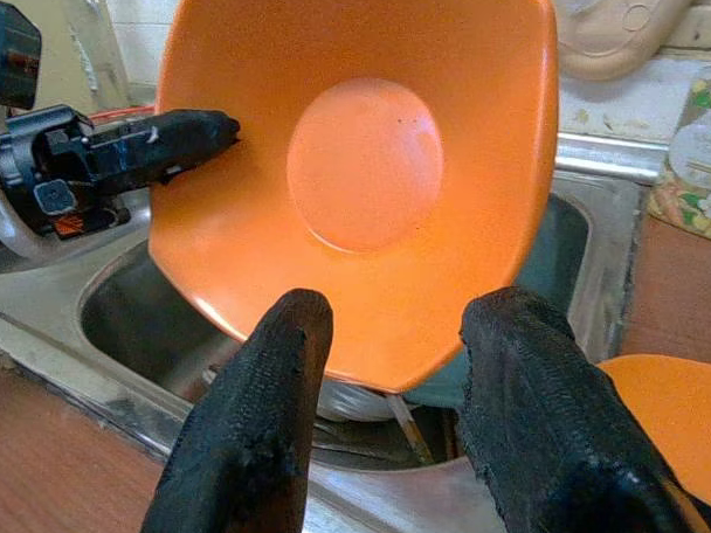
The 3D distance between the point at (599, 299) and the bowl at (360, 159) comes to 19 cm.
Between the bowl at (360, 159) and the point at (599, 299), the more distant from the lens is the point at (599, 299).
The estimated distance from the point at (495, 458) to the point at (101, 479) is 22 cm.
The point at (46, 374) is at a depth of 29 cm.
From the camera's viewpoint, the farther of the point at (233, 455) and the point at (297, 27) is the point at (297, 27).
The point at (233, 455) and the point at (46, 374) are 29 cm apart.
